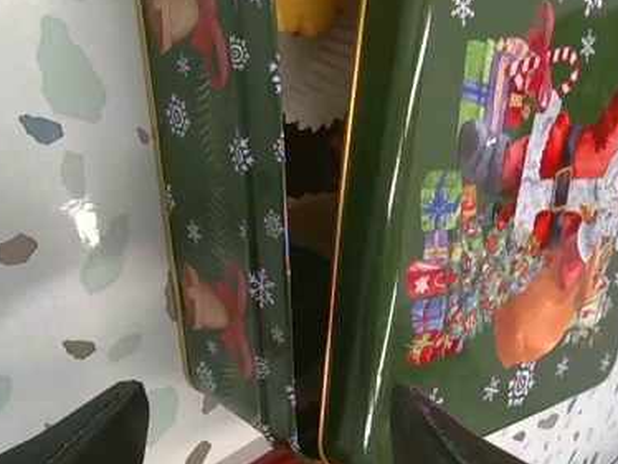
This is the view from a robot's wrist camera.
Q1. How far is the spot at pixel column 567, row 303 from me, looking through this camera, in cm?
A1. approx. 23.1 cm

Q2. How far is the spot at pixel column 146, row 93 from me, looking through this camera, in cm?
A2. approx. 18.2 cm

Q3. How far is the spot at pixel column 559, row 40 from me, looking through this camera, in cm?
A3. approx. 19.2 cm

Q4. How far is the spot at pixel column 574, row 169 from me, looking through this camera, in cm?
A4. approx. 21.3 cm

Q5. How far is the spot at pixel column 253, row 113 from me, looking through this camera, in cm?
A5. approx. 15.3 cm

